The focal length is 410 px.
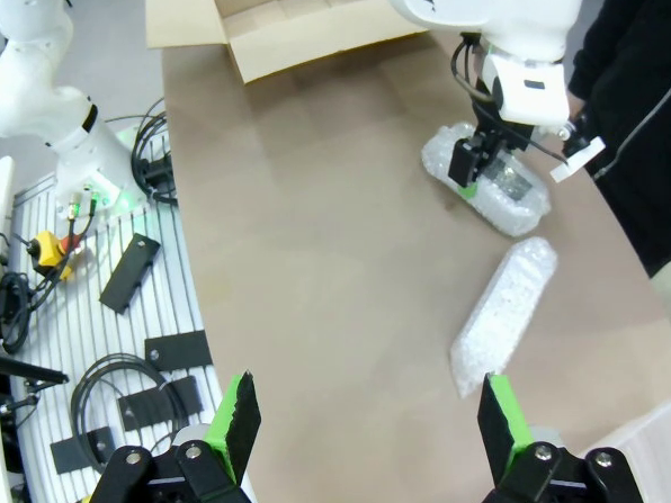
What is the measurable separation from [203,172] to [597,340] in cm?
60.4

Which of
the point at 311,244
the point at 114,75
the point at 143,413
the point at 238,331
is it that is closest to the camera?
the point at 238,331

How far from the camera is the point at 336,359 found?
0.466 m

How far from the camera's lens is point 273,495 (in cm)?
40.5

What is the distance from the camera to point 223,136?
619mm

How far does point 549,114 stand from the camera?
0.323 m

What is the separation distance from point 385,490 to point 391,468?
0.026 m

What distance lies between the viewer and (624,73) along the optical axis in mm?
474

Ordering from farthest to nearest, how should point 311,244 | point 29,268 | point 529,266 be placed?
point 29,268 → point 311,244 → point 529,266

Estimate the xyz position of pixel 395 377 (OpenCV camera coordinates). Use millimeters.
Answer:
(69, 144, 450)

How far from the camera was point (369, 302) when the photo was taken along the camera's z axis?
49.0cm

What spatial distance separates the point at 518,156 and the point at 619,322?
281 mm

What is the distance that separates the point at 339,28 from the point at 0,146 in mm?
2562

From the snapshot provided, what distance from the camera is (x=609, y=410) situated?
402 millimetres

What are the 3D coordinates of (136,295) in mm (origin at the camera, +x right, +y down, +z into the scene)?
(-360, 77, 679)

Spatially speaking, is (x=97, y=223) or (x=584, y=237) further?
(x=97, y=223)

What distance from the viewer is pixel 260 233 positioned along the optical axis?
1.777ft

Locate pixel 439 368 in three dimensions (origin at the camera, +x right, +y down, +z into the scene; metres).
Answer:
(0.120, 0.135, 0.450)

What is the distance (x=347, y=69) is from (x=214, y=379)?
21.96 inches

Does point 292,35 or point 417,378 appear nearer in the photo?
point 417,378

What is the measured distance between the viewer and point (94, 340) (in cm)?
64.9

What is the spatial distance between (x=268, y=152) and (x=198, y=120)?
15.5cm

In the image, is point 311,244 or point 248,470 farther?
point 311,244
